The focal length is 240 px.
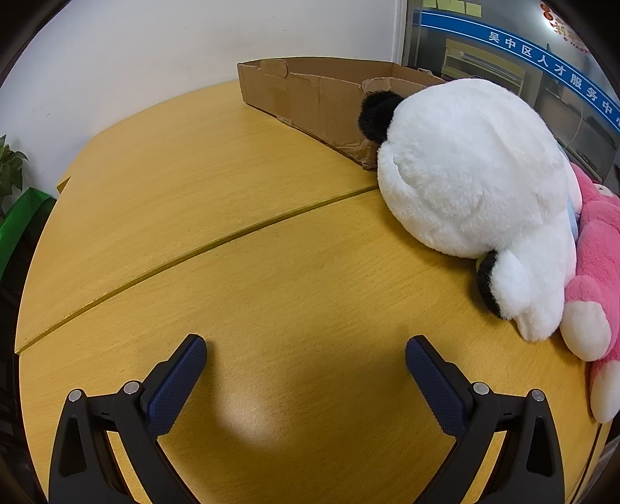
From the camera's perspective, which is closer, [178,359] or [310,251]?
[178,359]

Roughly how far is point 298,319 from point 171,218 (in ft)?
0.467

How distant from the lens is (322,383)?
11.3 centimetres

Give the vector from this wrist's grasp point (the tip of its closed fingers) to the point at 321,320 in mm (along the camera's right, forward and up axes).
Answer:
(9, 4, 3)

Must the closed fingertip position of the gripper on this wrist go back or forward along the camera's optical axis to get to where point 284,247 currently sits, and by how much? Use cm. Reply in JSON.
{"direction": "forward", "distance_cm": 3.4}

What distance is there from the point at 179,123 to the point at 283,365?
0.447 m

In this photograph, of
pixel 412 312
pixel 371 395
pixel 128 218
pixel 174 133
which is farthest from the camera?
pixel 174 133

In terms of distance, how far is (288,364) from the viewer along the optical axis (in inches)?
4.69

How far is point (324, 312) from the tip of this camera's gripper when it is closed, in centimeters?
1.4

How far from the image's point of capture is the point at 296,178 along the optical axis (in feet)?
0.697

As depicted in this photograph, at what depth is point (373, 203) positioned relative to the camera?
0.638ft

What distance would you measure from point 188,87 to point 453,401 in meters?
0.921

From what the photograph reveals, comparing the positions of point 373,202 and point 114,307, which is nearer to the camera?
point 114,307

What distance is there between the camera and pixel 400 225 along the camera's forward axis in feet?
0.589

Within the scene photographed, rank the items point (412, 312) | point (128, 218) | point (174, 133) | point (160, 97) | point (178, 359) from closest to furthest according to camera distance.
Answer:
point (178, 359)
point (412, 312)
point (128, 218)
point (174, 133)
point (160, 97)

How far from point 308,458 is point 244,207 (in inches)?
7.16

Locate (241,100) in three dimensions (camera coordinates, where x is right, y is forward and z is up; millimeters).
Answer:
(-134, 398, 342)

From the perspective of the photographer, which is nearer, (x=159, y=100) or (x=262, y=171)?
(x=262, y=171)

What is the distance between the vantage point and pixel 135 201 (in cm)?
20.1

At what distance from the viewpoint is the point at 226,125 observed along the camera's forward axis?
12.10 inches

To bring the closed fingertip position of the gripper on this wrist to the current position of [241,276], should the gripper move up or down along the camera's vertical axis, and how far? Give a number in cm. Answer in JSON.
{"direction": "up", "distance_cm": 2.8}

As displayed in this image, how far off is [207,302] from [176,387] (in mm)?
69

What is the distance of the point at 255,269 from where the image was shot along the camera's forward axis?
0.154 m

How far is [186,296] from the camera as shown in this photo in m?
0.141

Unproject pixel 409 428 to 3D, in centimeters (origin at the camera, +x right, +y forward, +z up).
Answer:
(5.4, 9.5, -8.6)

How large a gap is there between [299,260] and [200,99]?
0.585m

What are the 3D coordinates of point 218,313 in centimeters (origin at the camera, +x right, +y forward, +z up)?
(-5.3, 13.5, -2.9)
